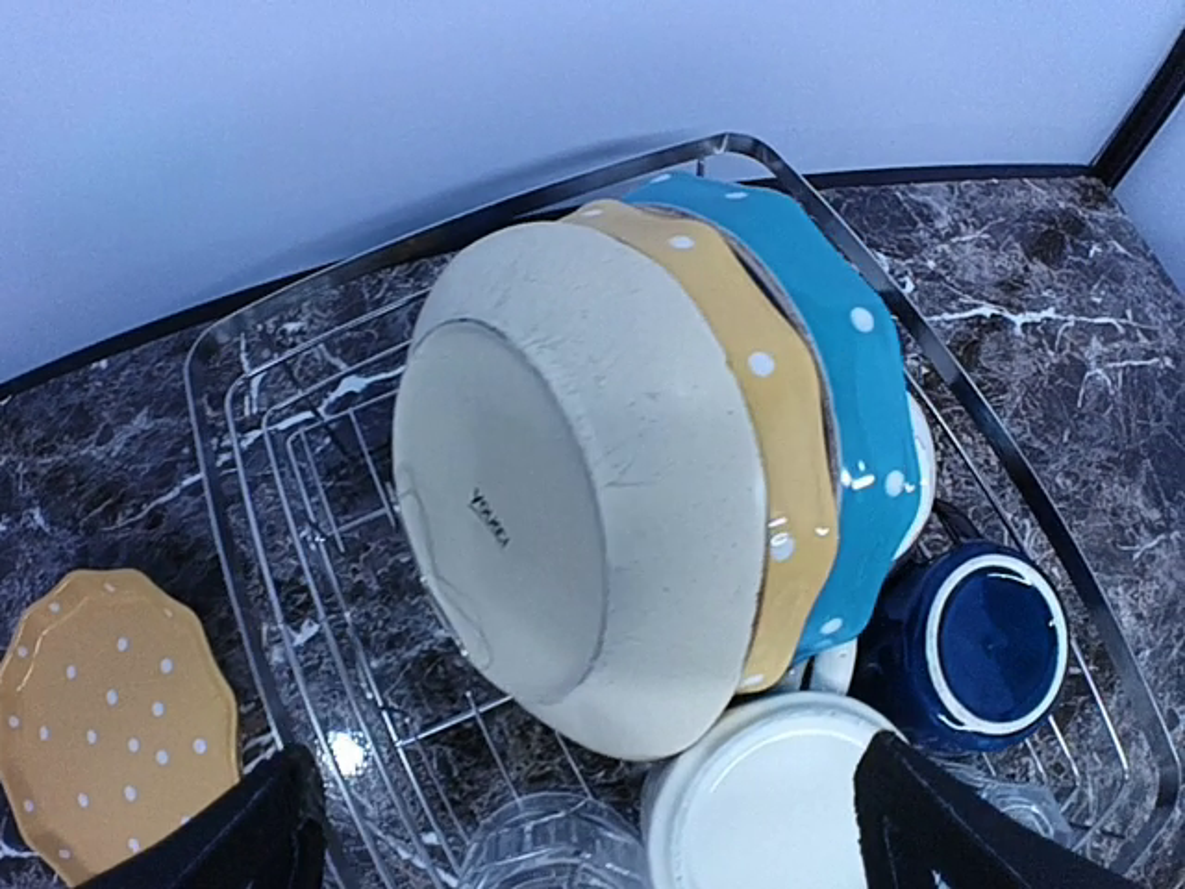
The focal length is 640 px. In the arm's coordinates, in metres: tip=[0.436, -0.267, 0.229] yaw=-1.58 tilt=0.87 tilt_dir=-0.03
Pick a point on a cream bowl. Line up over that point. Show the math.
Cream bowl: pixel (574, 521)
Where the gripper would land: (579, 750)
Gap right in the picture ~ -0.003 m
Gap up in the picture ~ 0.065 m
Picture right, in the arm's axes = (cos(yaw), sin(yaw)) = (cos(-1.58), sin(-1.58)) = (-0.009, -1.000)
Picture up, in the arm's axes = (-sin(yaw), cos(yaw)) = (1.000, -0.009)
Move = gap right * picture right + gap up * picture up = -0.003 * (-0.009, -1.000) + 0.065 * (1.000, -0.009) = (0.065, 0.002) m
Target = tip + move = (0.436, -0.267) + (0.065, 0.002) = (0.501, -0.265) m
Length of the move = sqrt(0.065**2 + 0.002**2) = 0.065 m
Already lined up (within 0.02 m)? 0.065 >= 0.02, so no
